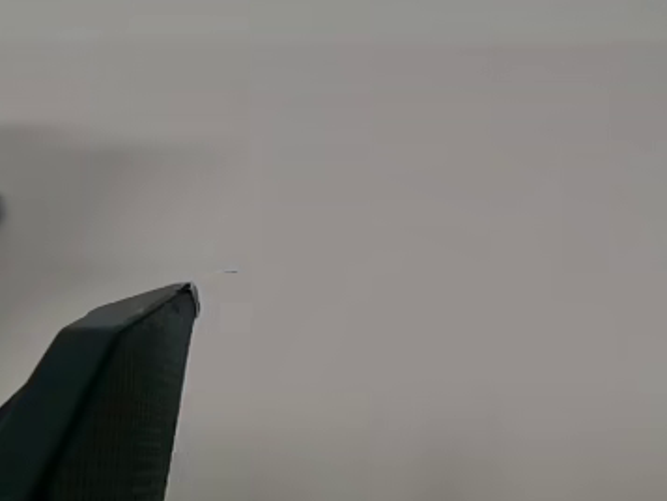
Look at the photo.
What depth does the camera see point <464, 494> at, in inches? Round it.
About 8 inches from the camera.
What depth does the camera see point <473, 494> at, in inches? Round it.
About 8 inches from the camera.
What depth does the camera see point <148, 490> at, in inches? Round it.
About 3 inches from the camera.
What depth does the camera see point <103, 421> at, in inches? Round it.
About 3 inches from the camera.
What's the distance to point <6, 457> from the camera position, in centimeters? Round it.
6 centimeters, roughly.
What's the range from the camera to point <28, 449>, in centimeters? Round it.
It's 6 centimeters away.
